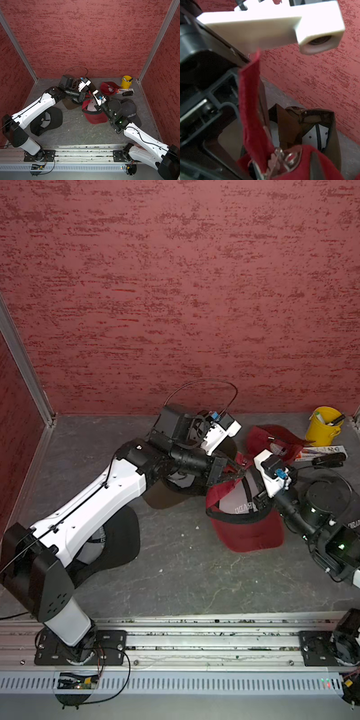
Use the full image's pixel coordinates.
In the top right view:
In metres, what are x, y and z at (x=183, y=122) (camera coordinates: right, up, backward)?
(-0.044, -0.015, -0.096)

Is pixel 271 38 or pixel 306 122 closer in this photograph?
pixel 271 38

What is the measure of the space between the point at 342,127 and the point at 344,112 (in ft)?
0.217

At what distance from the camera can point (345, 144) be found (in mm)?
541

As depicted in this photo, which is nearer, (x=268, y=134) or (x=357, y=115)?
(x=268, y=134)

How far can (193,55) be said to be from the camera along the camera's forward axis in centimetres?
7.0

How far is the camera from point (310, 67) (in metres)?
0.623

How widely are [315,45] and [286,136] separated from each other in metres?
0.278

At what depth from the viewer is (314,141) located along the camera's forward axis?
528 millimetres

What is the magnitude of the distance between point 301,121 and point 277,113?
13.4 centimetres

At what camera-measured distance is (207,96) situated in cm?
9.2

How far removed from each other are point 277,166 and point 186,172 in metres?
0.049

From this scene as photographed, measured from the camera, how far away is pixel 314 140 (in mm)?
534

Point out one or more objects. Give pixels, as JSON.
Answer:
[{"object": "strap", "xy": [251, 106]}]

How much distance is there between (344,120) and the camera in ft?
1.865

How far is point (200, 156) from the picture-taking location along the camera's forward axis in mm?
107

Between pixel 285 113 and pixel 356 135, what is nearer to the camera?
pixel 285 113

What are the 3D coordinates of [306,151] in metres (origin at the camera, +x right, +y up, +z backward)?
(0.022, -0.034, -0.093)
